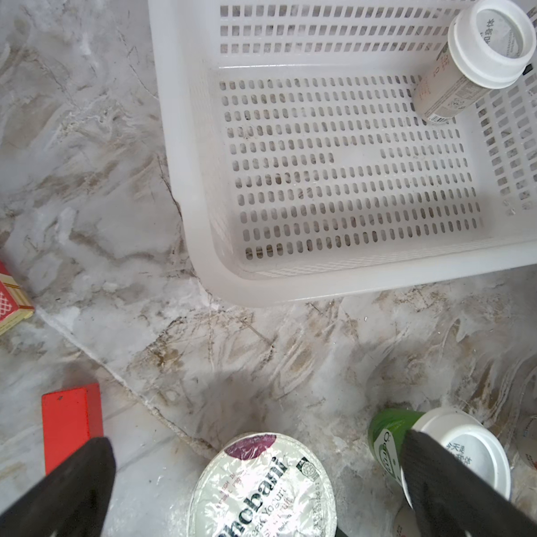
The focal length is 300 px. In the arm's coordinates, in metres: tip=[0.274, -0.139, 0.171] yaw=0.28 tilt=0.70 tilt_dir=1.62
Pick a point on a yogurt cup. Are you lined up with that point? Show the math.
Yogurt cup: at (264, 493)
Spot straight below the gripper: (224, 385)
Offset right in the picture ~ 0.023 m
Offset up in the picture ~ -0.055 m
Picture right, in the arm's axes = (cos(yaw), sin(yaw)) = (cos(0.28), sin(0.28)) = (0.961, 0.276)
Picture up, in the arm's axes = (-sin(yaw), cos(yaw)) = (-0.276, 0.961)
Move = offset right * picture right + offset up * picture up = 0.023 * (0.961, 0.276) + (-0.055) * (-0.276, 0.961) = (0.037, -0.047) m
Target = tip + move = (0.274, -0.139) + (0.037, -0.047) = (0.311, -0.186) m
Distance to move = sqrt(0.037**2 + (-0.047)**2) = 0.060 m
Lined up (within 0.02 m)? 0.060 >= 0.02, so no
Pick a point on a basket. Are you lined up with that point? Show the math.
Basket: at (333, 198)
Spot straight below the gripper: (224, 385)
Offset right in the picture ~ 0.098 m
Offset up in the picture ~ 0.155 m
Picture right, in the arm's axes = (cos(yaw), sin(yaw)) = (cos(0.28), sin(0.28)) = (0.961, 0.276)
Picture up, in the arm's axes = (-sin(yaw), cos(yaw)) = (-0.276, 0.961)
Move = offset right * picture right + offset up * picture up = 0.098 * (0.961, 0.276) + 0.155 * (-0.276, 0.961) = (0.051, 0.176) m
Target = tip + move = (0.274, -0.139) + (0.051, 0.176) = (0.325, 0.037) m
Distance to move = sqrt(0.051**2 + 0.176**2) = 0.183 m
Lined up (within 0.02 m)? 0.183 >= 0.02, so no
